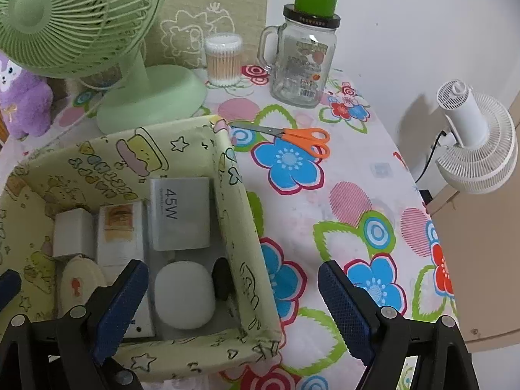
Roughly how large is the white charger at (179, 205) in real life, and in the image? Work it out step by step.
Actual size: about 5.5 cm
Opposite edges: (179, 178), (180, 249)
Apparent size = sqrt((180 - 179)^2 + (249 - 178)^2) = 71 px
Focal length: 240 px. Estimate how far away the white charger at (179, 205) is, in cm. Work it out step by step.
Distance from the camera = focal length * actual size / apparent size = 240 * 5.5 / 71 = 18.6 cm
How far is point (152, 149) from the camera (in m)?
0.165
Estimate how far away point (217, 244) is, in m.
0.201
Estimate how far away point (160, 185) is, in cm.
16.6
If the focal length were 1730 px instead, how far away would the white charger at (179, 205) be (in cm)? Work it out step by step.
Distance from the camera = focal length * actual size / apparent size = 1730 * 5.5 / 71 = 134.0 cm
